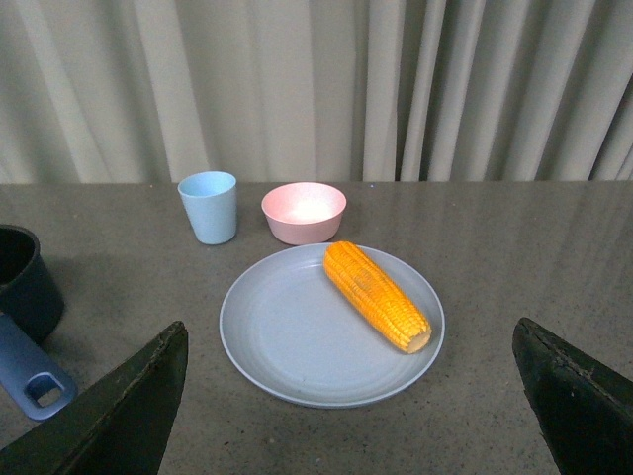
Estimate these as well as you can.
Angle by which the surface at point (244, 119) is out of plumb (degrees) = 3 deg
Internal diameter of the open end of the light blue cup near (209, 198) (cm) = 7.3 cm
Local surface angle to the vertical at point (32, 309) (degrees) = 5 deg
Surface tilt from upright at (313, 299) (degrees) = 88 deg
